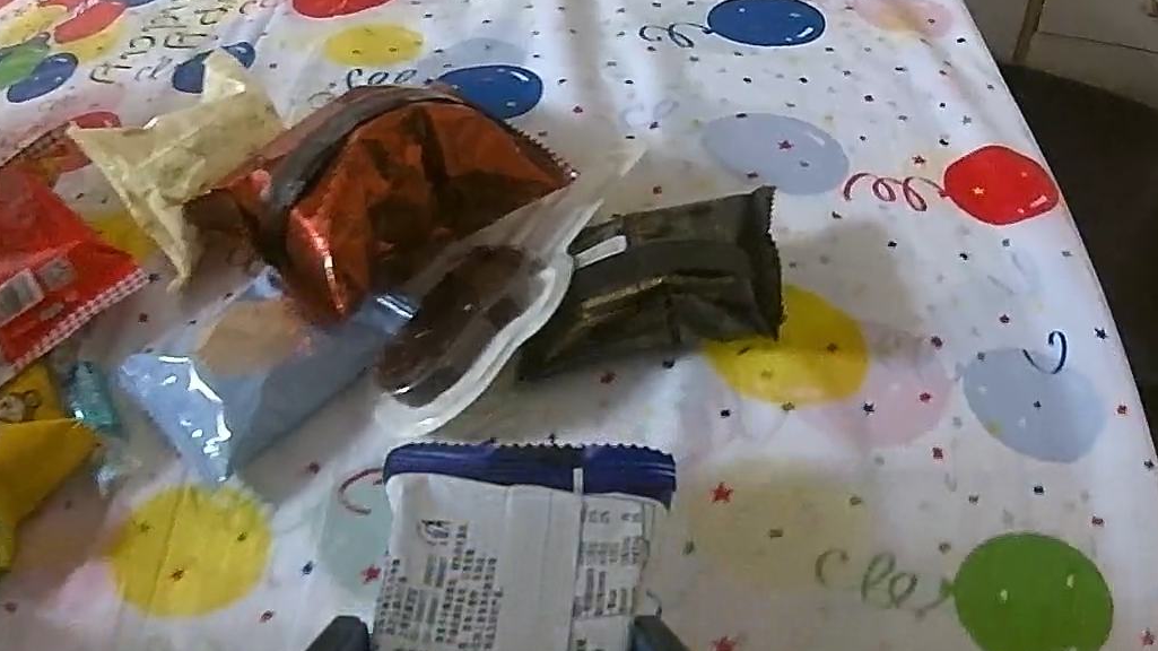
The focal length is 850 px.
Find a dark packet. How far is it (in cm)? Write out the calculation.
Pixel: (671, 278)
Edge pixels: (633, 212), (658, 351)
Span in pixels = sqrt((658 - 633)^2 + (351 - 212)^2) = 141 px
Actual span ≈ 3.6 cm
Distance = focal length * actual span / span in pixels = 850 * 3.6 / 141 = 21.7 cm
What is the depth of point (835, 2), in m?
0.301
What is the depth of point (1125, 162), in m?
0.631
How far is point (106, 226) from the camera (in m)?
0.285
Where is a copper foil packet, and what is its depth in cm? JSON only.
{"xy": [350, 201], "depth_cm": 20.7}
